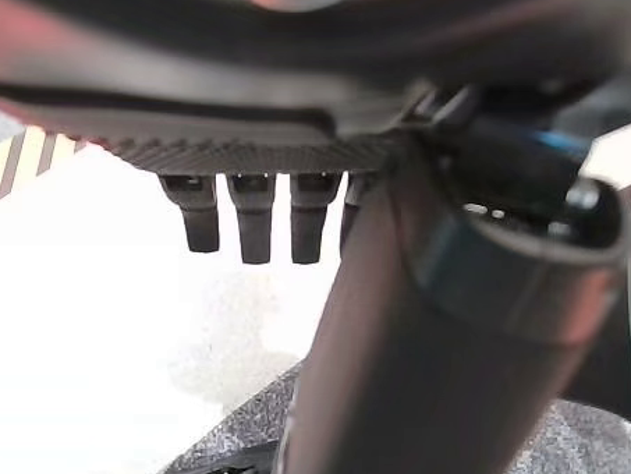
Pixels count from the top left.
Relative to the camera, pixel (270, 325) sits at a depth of 0.557 m.
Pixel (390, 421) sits 0.064 m from the camera.
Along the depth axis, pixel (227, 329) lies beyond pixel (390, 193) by 0.482 m.
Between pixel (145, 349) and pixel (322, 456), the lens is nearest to pixel (322, 456).
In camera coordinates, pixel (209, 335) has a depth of 0.540 m.
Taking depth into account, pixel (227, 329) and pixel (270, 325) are 0.058 m apart.
